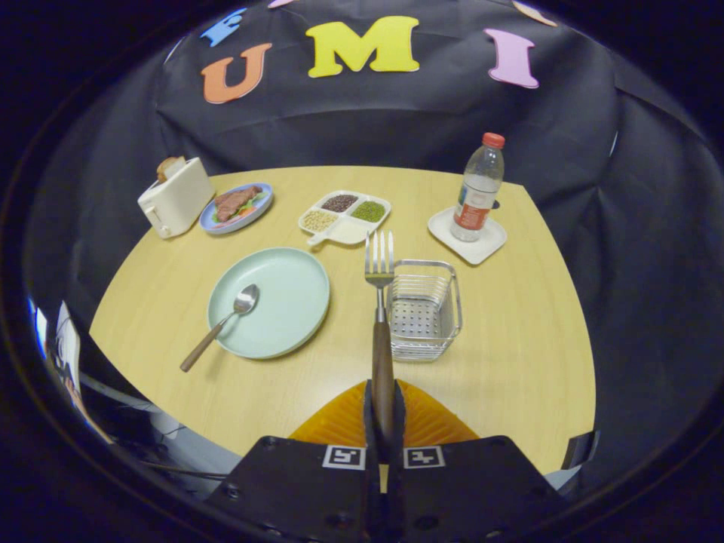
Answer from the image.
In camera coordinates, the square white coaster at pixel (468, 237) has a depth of 39.5 centimeters.
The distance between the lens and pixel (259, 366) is 28.2 centimeters.
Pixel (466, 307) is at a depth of 32.3 centimeters.
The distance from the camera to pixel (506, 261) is 37.3 centimeters.
